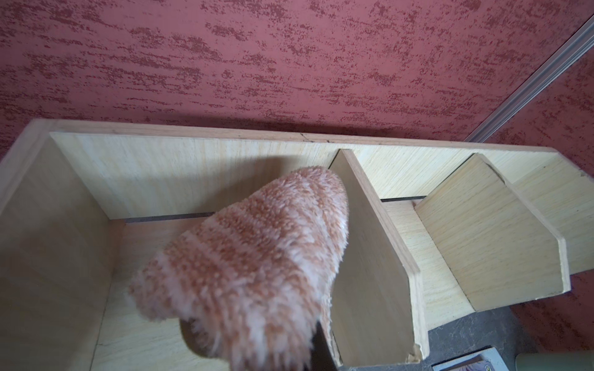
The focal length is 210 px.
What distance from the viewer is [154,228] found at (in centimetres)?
20.3

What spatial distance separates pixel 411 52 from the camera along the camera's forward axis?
1.325ft

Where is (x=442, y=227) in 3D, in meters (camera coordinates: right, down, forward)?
(0.200, 0.055, 0.282)

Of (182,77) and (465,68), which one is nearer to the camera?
(182,77)

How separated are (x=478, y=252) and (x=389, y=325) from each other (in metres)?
0.191

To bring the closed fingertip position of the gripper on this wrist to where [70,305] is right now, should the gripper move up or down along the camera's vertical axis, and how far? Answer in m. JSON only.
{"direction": "down", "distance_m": 0.018}

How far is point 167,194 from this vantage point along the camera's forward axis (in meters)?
0.168

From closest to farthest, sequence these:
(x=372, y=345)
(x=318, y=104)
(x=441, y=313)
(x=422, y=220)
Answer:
(x=372, y=345) → (x=441, y=313) → (x=422, y=220) → (x=318, y=104)

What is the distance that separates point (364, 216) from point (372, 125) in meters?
0.446

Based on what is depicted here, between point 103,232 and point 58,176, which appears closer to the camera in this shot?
point 58,176

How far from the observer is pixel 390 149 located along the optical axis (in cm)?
19.8

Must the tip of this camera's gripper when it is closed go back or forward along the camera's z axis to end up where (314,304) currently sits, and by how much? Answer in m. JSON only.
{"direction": "back", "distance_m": 0.038}

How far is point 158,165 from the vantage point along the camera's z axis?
5.69 inches

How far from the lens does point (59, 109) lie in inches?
13.07

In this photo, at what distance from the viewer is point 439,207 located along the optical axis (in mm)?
284

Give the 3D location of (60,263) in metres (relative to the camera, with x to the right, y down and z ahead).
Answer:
(-0.133, 0.042, 0.118)

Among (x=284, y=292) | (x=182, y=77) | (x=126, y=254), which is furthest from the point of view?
(x=182, y=77)

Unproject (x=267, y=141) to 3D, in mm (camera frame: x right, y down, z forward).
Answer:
(-20, -30, 153)

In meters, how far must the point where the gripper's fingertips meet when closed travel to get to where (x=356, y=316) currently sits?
0.091

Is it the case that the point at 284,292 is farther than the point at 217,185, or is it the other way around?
the point at 217,185

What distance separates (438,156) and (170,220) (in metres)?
0.292

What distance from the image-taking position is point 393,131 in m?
0.574

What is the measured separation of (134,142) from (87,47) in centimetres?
28.2

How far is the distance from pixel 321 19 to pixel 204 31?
177 millimetres

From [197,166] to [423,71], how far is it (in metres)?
0.501

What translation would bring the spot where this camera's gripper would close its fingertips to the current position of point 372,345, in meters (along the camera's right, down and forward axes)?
(0.054, 0.054, 0.048)

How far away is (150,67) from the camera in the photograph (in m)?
0.318
